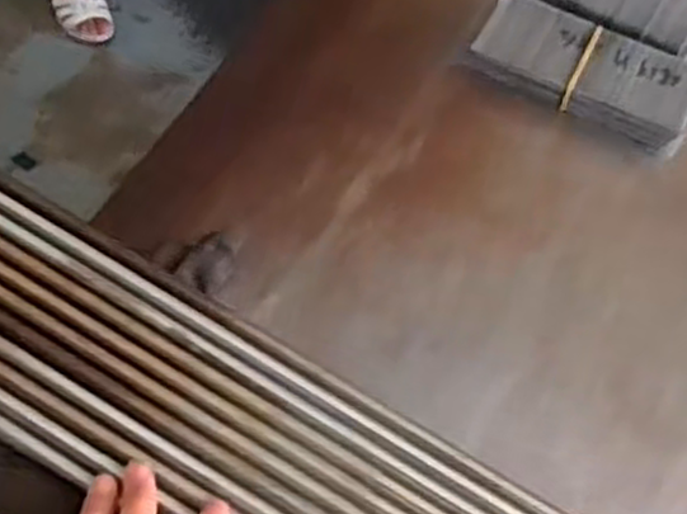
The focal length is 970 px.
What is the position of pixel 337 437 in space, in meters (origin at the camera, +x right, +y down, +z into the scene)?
(-0.004, 0.105, 0.578)

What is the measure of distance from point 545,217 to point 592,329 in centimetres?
8.8

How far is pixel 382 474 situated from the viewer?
0.568 meters

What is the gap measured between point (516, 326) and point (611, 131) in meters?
0.183

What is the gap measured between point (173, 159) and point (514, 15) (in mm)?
280

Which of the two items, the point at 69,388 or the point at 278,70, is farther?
the point at 278,70

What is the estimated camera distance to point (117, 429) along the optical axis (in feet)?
1.852

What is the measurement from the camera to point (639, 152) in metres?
0.713

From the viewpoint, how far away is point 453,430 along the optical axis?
0.586 m

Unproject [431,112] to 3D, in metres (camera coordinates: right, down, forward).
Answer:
(0.065, -0.108, 0.723)

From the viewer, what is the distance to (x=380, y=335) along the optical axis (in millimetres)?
620

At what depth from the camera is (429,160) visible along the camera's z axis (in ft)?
2.302

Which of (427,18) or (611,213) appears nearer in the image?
(611,213)

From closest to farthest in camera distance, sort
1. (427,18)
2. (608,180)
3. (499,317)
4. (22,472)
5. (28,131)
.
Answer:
(22,472) < (499,317) < (608,180) < (427,18) < (28,131)

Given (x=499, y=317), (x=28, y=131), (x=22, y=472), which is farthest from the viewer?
(x=28, y=131)

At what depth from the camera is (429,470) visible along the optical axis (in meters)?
0.571

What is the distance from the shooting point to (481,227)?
0.674m

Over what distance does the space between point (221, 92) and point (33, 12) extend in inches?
45.92

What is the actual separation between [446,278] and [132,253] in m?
0.207

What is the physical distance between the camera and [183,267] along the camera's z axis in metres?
0.635

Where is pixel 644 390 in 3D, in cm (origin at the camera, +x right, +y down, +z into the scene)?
(18.6, 8.2, 61.7)

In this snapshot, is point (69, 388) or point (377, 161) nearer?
point (69, 388)

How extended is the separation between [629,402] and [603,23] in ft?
0.993
